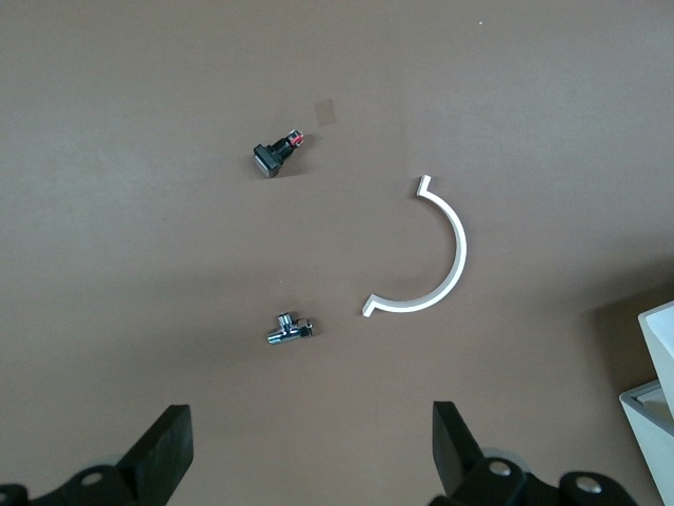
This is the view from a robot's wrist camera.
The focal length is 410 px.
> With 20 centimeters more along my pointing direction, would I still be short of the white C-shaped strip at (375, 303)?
yes
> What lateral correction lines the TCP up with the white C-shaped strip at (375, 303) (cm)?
right 5.5 centimeters
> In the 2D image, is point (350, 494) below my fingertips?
yes
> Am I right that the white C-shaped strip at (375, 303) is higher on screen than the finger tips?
yes
